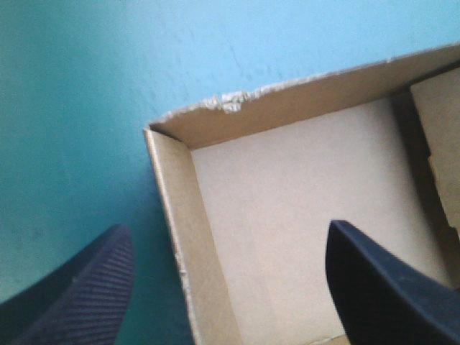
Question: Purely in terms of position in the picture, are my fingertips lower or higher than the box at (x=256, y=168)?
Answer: Lower.

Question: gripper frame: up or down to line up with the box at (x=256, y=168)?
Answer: Down.

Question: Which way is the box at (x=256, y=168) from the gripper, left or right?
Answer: Right.

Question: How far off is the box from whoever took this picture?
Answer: Around 28.8 cm.

